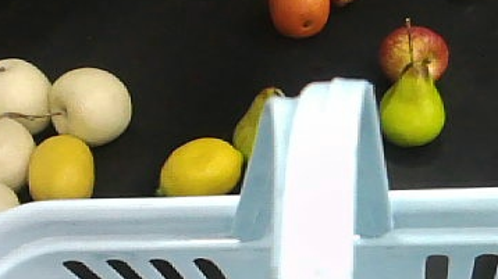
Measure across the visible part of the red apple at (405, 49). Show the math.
True size ≈ 7.5 cm
Opposite edges: (380, 49), (448, 49)
Size in pixels = 448 − 380 = 68 px
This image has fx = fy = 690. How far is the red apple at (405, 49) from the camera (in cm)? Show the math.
Depth = focal length × true size ÷ size in pixels = 690 × 7.5 ÷ 68 = 76.1 cm
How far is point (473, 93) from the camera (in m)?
0.790
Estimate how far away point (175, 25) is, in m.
0.869
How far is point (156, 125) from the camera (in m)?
0.763
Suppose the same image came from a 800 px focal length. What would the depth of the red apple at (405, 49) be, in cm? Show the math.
Depth = focal length × true size ÷ size in pixels = 800 × 7.5 ÷ 68 = 88.2 cm
